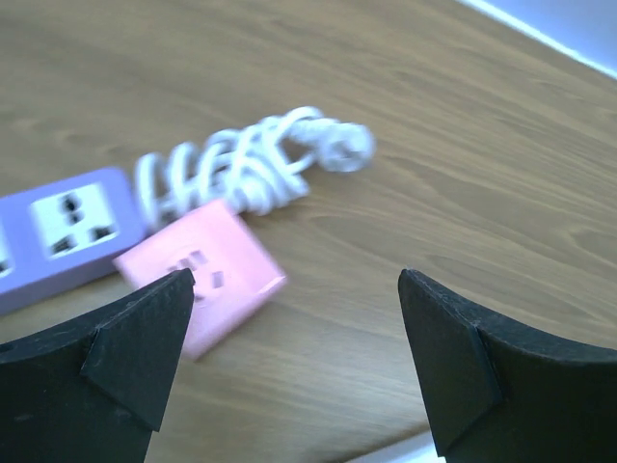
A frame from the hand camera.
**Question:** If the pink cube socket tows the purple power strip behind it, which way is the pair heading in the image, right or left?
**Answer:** Right

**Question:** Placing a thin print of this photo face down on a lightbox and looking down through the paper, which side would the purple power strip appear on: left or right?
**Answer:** Right

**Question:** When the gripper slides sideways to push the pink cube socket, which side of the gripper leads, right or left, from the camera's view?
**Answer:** Left

